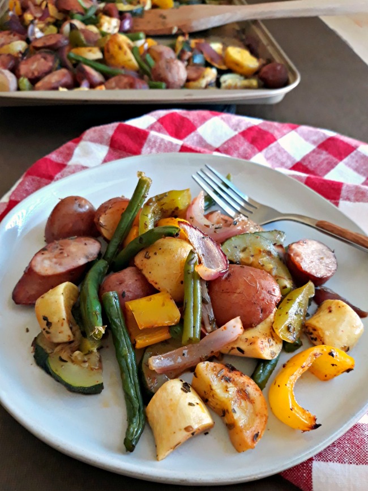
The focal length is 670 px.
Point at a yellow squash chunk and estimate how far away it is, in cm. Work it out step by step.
Position in the image: (232, 402)
Endpoints: (203, 361), (260, 438)
Size in the image = √((260 − 203)² + (438 − 361)²) = 96 px
Physical size ≈ 5.7 cm
Distance from the camera = focal length × physical size ÷ size in the image = 670 × 5.7 ÷ 96 = 39.8 cm
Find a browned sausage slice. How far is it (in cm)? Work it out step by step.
Position in the image: (55, 267)
Endpoints: (12, 297), (96, 240)
Size in the image = √((96 − 12)² + (297 − 240)²) = 102 px
Physical size ≈ 6.9 cm
Distance from the camera = focal length × physical size ÷ size in the image = 670 × 6.9 ÷ 102 = 45.3 cm
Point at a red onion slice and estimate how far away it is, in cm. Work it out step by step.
Position in the image: (197, 349)
Endpoints: (152, 369), (242, 327)
Size in the image = √((242 − 152)² + (369 − 327)²) = 99 px
Physical size ≈ 6.3 cm
Distance from the camera = focal length × physical size ÷ size in the image = 670 × 6.3 ÷ 99 = 42.6 cm
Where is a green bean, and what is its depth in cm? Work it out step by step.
Position in the image: (126, 370)
Endpoints: (112, 291), (132, 451)
Size in the image = √((132 − 112)² + (451 − 291)²) = 161 px
Physical size ≈ 10.0 cm
Distance from the camera = focal length × physical size ÷ size in the image = 670 × 10.0 ÷ 161 = 41.6 cm
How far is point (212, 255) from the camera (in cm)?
45.5
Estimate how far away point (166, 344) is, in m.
0.436
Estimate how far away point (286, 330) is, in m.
0.440
